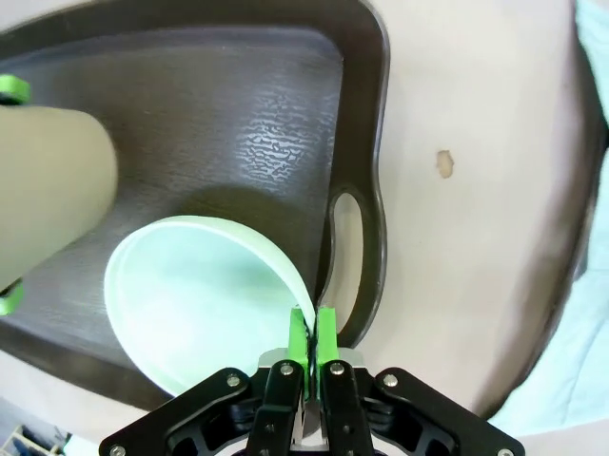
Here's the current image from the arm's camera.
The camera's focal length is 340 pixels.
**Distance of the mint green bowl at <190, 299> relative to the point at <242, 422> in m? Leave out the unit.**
0.096

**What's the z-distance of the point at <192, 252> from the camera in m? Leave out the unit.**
0.168

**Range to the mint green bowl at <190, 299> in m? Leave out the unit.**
0.180

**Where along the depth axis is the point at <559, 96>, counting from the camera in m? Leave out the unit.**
0.157

